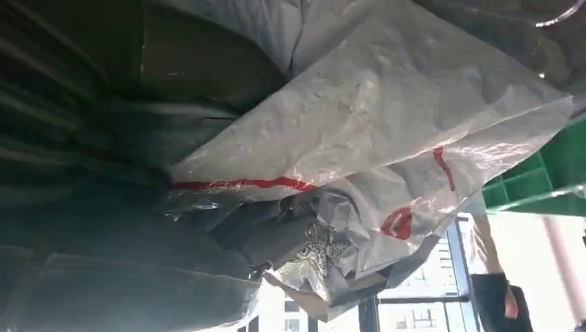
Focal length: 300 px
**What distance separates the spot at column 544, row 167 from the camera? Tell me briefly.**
0.413 m.

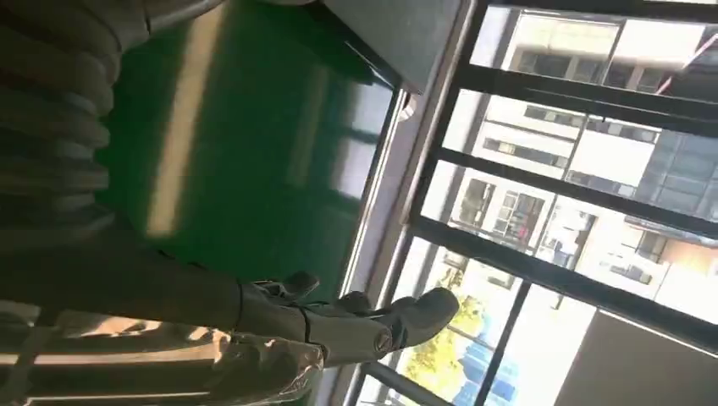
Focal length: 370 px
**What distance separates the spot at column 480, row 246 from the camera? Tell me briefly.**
2.359 m.

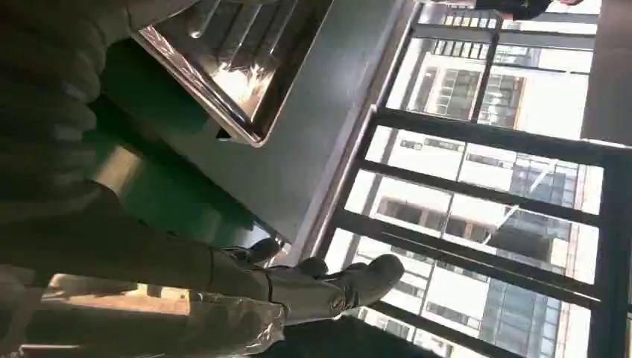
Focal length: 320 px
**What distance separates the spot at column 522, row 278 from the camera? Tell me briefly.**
2.240 m.

